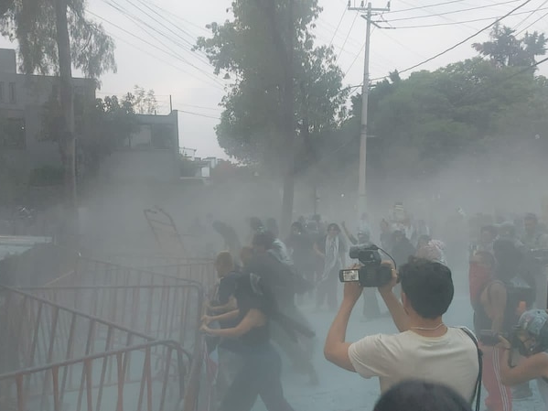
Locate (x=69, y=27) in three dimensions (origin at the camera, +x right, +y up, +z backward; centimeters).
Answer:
(-545, 477, -1678)

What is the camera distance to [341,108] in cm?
2759

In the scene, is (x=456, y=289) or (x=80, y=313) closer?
(x=80, y=313)

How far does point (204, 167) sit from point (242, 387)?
5724 cm

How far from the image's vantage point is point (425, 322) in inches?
104

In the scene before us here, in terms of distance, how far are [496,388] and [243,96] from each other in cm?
1523

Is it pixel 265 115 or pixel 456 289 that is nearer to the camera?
pixel 456 289

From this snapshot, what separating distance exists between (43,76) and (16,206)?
9.08 meters

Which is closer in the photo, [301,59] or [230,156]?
[301,59]

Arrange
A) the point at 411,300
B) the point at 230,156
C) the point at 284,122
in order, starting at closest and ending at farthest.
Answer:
the point at 411,300, the point at 284,122, the point at 230,156

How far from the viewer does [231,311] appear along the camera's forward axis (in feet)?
17.4

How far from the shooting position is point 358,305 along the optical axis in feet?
36.2

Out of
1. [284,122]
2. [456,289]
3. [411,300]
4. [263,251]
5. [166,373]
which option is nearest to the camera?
[411,300]

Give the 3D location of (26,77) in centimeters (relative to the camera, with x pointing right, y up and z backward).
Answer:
(-657, 339, -1660)

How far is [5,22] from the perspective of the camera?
607 inches

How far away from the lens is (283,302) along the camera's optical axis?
6.79m

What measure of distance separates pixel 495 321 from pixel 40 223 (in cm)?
1757

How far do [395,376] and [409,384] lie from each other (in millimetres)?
1095

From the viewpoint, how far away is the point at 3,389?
5.66 m

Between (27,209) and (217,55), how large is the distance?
9.75m

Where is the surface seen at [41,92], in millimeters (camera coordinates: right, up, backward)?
(-6482, 3140, -17488)

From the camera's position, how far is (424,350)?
8.51ft

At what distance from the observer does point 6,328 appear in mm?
5702
